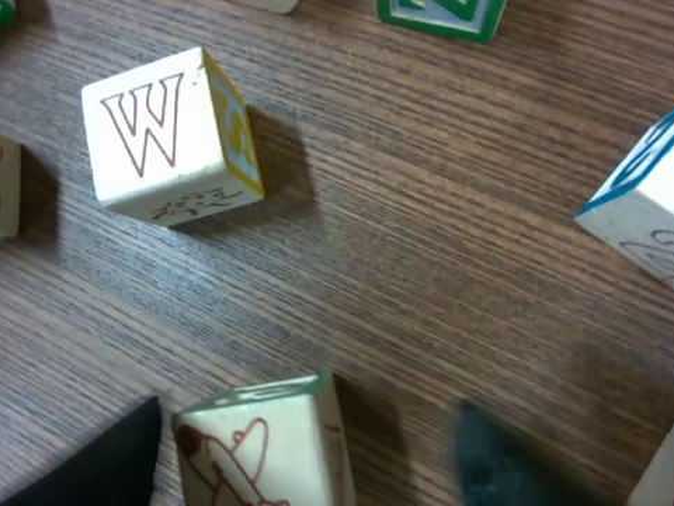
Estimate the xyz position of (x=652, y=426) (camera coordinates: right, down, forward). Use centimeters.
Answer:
(7.1, 3.9, 10.7)

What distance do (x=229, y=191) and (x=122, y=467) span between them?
2.47 inches

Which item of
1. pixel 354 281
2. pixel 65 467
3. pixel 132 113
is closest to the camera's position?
pixel 65 467

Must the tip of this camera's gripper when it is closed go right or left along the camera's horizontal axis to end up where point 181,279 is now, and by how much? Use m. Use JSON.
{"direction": "left", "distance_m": 0.038}

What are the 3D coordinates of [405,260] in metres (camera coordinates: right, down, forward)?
(0.017, 0.002, 0.119)

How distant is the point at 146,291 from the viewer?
127 millimetres

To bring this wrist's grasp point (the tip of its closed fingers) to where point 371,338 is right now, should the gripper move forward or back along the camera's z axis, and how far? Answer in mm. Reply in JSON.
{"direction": "forward", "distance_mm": 23}

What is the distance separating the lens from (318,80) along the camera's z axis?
0.418ft

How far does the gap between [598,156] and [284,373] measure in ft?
0.314

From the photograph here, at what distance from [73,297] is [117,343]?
0.020m

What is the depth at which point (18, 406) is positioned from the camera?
0.127m

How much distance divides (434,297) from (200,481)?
68 mm

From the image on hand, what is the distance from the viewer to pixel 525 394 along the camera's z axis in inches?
4.38

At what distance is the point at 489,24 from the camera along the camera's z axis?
0.113 meters

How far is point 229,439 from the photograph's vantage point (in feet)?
0.263

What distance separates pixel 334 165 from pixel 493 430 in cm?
7.5

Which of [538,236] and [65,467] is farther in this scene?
[538,236]

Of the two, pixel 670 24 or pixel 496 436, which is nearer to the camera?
pixel 496 436

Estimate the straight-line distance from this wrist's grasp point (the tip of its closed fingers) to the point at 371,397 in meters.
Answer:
0.026

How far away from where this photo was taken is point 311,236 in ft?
0.401

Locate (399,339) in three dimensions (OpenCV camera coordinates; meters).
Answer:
(0.016, 0.022, 0.116)

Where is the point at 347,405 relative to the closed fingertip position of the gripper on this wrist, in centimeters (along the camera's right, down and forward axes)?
(0.9, 0.4, 2.1)

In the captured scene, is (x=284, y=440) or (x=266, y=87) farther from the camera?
(x=266, y=87)

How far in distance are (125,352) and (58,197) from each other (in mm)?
52

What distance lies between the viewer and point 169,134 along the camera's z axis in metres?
0.097

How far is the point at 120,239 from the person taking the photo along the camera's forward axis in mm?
130

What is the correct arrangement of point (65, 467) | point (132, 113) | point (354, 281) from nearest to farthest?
point (65, 467)
point (132, 113)
point (354, 281)
